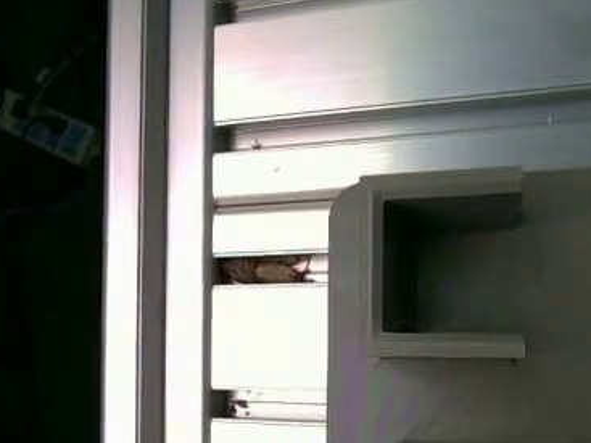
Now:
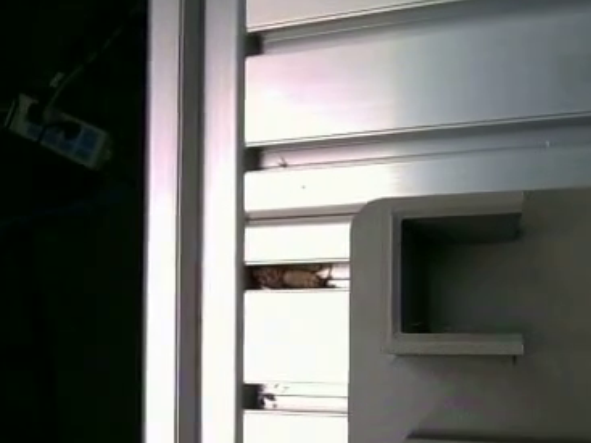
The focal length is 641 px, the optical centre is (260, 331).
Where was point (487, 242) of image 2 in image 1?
[481, 230]
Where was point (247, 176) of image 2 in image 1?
[215, 158]
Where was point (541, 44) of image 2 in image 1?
[542, 6]
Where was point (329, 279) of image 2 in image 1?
[306, 273]
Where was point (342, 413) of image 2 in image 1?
[320, 422]
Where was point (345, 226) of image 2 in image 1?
[323, 213]
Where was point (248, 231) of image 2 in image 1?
[217, 219]
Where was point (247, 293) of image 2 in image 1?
[215, 289]
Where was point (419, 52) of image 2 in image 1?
[405, 19]
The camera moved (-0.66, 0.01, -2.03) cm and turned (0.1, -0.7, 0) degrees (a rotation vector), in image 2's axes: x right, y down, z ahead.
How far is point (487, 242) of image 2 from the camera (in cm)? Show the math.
Same point in image 1: (481, 230)
Lens distortion: small
Corrected for the turn = (481, 230) rotated by (-0.1, 0.7, 0) degrees = (490, 231)
Shift in y = 231 - 242 = -11 px
Pixels from centre = 231 - 331 = -100 px
Depth = (focal length × move down - pixels from centre × move ahead) / shift = (641 × 0.01 - (-100) × (-2.03)) / (-11) = (6.41 - 203) / (-11) = -196.59 / (-11) = 17.9 cm
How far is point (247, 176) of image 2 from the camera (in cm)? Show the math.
Same point in image 1: (215, 158)
Lens distortion: small
Corrected for the turn = (215, 158) rotated by (-0.1, 0.7, 0) degrees = (223, 159)
Shift in x = 223 - 247 = -24 px
Pixels from centre = 223 - 260 = -37 px
Depth = (focal length × move right - pixels from centre × move ahead) / shift = (641 × (-0.66) - (-37) × (-2.03)) / (-24) = (-423.06 - 75.11) / (-24) = -498.17 / (-24) = 20.8 cm
